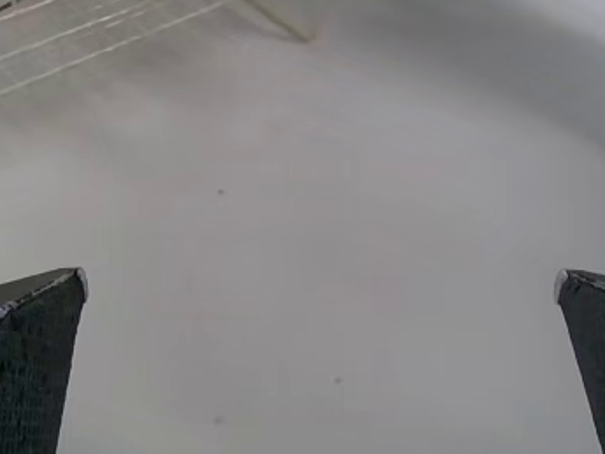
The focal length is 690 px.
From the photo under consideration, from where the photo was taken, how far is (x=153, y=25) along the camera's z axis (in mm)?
303

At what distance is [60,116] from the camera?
26.1 cm

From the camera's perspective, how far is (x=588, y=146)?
29.4 centimetres

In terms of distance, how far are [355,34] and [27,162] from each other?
6.28 inches

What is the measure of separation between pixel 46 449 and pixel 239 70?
0.233 metres

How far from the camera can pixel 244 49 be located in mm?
302

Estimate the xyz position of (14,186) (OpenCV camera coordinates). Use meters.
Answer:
(-0.101, -0.014, 0.238)

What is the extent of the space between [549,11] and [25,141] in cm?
26.6

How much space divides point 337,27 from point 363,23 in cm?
1.4

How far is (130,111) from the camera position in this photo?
0.269 metres

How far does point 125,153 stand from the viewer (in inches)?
10.07

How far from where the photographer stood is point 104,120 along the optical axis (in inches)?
10.39

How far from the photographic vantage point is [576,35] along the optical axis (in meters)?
0.351

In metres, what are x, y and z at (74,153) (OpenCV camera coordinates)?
(-0.084, -0.027, 0.252)

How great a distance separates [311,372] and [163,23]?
17.6cm

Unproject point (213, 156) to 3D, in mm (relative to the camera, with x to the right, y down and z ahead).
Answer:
(-34, -27, 262)

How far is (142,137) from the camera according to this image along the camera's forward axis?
0.860 ft

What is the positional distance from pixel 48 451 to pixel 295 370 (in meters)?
0.129
